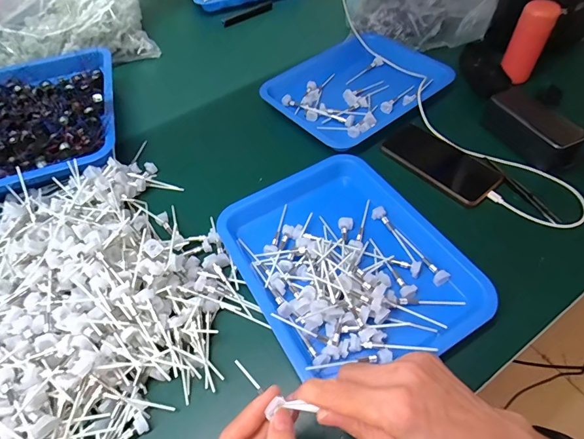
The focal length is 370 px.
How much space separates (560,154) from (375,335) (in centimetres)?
36.3

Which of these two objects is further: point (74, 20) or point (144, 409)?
point (74, 20)

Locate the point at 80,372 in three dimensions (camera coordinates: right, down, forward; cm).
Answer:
(-19.0, 13.7, 33.0)

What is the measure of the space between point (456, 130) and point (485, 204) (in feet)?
0.633

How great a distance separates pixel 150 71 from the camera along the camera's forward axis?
2.592 feet

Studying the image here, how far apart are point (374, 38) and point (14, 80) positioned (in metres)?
0.677

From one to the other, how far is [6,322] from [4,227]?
13.3cm

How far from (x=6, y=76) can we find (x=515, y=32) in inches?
35.37

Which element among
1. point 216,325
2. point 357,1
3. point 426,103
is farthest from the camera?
point 357,1

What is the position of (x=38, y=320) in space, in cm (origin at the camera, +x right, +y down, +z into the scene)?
(-26.0, 10.4, 37.6)

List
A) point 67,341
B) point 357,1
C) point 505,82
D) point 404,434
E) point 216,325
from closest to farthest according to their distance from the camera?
point 404,434 → point 67,341 → point 216,325 → point 505,82 → point 357,1

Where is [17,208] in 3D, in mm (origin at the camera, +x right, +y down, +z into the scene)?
(-350, -15, 468)

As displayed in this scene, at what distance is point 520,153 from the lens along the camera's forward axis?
53.8 centimetres

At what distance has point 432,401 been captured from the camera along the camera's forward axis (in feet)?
0.727

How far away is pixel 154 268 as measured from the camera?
388 millimetres

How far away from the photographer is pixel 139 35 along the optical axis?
0.800 metres

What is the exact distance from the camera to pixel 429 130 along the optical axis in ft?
1.891

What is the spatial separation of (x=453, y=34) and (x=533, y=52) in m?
0.153

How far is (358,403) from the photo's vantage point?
227 mm

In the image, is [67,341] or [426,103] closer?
[67,341]

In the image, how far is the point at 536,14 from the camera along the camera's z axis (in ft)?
1.842

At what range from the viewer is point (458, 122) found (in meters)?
0.632

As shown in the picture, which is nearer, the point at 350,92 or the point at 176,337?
the point at 176,337
